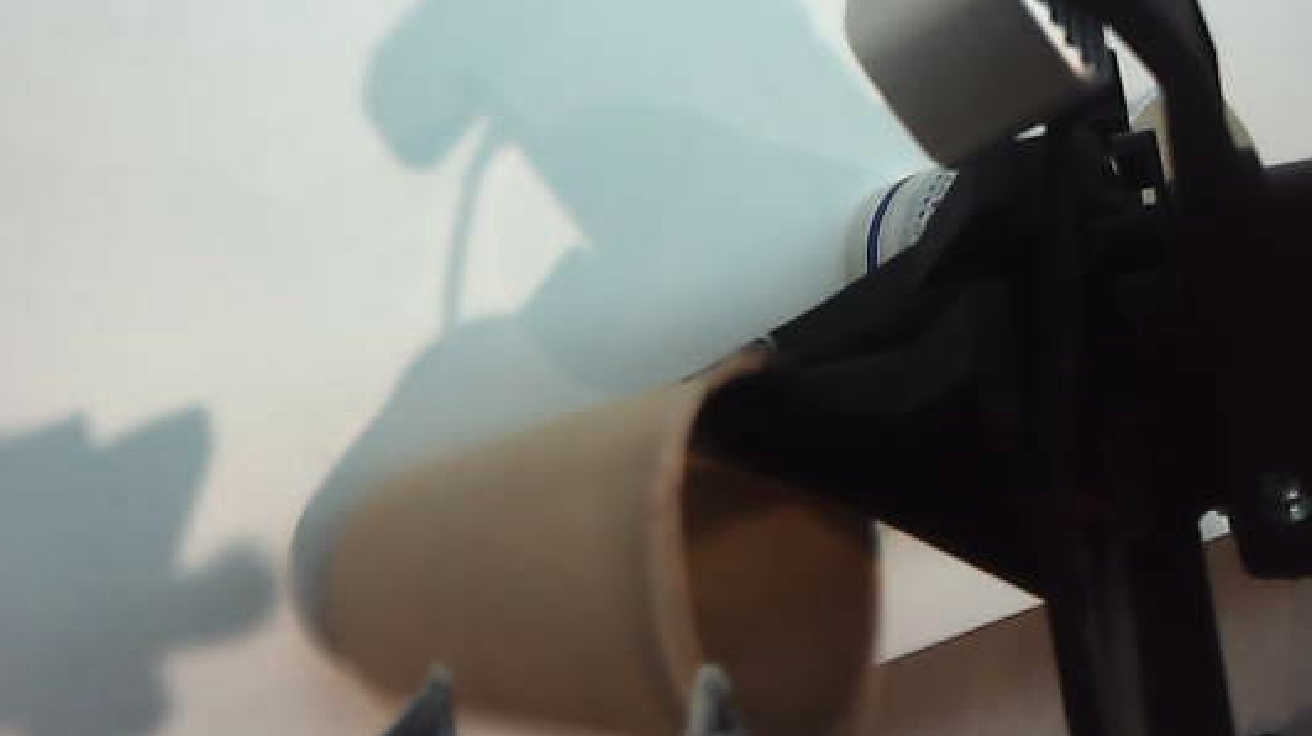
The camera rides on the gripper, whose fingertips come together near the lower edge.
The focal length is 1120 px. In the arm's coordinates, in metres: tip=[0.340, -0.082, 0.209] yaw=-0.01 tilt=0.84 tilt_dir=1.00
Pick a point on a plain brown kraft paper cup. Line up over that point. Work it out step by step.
Plain brown kraft paper cup: pixel (752, 571)
Going straight down, the gripper lands at: (222, 566)
Gap right in the image ≈ 0.080 m
Gap up in the image ≈ 0.003 m
Image right, in the arm's axes = (cos(yaw), sin(yaw)) = (cos(-0.01), sin(-0.01)) = (1.000, -0.010)
Image up, in the arm's axes = (-sin(yaw), cos(yaw)) = (0.010, 1.000)
Move = gap right × image right + gap up × image up = 0.080 × (1.000, -0.010) + 0.003 × (0.010, 1.000) = (0.080, 0.002) m
Target = tip + move = (0.340, -0.082) + (0.080, 0.002) = (0.420, -0.080) m
Length of the move = √(0.080² + 0.002²) = 0.080 m
Lined up to begin with (within 0.02 m)? 0.080 ≥ 0.02, so no
